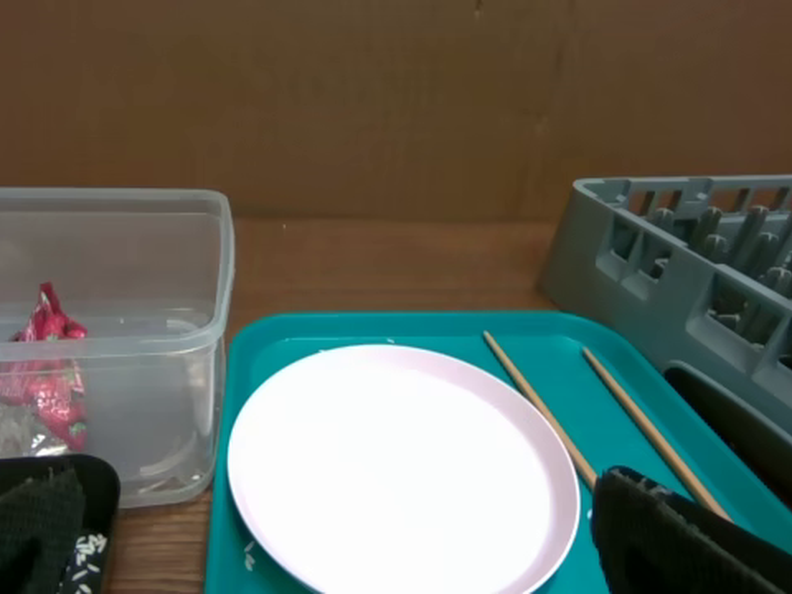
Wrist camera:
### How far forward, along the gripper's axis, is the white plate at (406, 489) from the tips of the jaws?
145mm.

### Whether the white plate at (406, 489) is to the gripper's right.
Yes.

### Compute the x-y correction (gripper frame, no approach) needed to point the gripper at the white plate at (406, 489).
Right 36mm and down 148mm.

